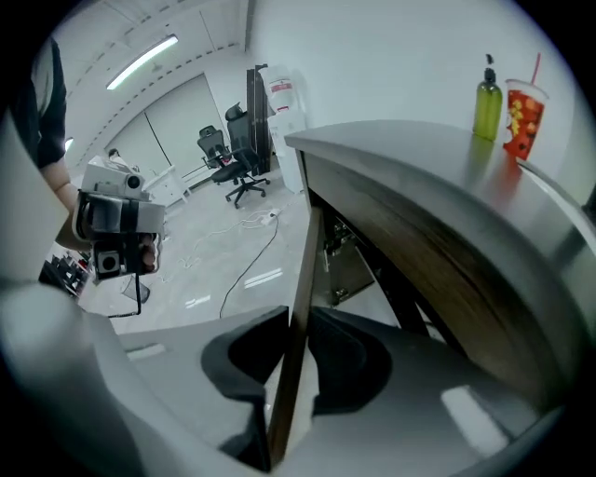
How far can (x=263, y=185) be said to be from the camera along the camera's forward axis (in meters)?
1.94

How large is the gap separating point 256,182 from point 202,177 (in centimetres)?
247.3

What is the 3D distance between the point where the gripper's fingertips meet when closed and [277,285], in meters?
0.82

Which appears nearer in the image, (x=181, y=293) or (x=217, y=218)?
(x=181, y=293)

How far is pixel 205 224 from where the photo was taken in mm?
1604

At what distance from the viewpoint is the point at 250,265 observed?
1.03m

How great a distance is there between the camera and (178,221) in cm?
193.4

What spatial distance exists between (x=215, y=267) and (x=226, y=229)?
47.9 centimetres

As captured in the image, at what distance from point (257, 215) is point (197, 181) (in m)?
3.08

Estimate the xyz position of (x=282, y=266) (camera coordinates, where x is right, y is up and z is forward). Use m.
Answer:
(-0.113, -0.210, 0.965)

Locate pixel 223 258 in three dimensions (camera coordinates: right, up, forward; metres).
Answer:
(-0.657, -0.190, 1.141)

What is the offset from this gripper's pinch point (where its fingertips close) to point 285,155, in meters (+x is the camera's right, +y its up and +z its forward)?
(-0.125, 0.868, 1.171)

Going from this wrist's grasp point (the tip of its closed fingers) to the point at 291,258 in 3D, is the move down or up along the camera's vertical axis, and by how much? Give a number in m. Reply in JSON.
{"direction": "down", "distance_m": 0.103}

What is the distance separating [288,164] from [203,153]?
3.09m

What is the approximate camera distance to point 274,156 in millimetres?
2724

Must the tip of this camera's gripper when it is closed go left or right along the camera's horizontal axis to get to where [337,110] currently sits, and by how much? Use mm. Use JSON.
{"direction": "right", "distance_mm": 260}

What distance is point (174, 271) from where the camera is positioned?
1.17 metres

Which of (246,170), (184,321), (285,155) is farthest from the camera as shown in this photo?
(246,170)

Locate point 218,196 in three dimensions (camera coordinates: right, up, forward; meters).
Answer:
(-1.362, 0.693, 2.141)

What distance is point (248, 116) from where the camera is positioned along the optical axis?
1.30 meters

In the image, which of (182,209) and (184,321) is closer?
(184,321)

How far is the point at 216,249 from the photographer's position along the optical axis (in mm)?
1246

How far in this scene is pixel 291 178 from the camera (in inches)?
57.44

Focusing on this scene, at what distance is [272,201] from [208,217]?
0.96m

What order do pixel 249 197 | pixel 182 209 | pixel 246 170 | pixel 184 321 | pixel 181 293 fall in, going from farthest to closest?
1. pixel 182 209
2. pixel 249 197
3. pixel 246 170
4. pixel 181 293
5. pixel 184 321

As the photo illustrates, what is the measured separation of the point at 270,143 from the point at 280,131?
122.6 centimetres

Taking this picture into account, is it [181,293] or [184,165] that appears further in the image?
[184,165]
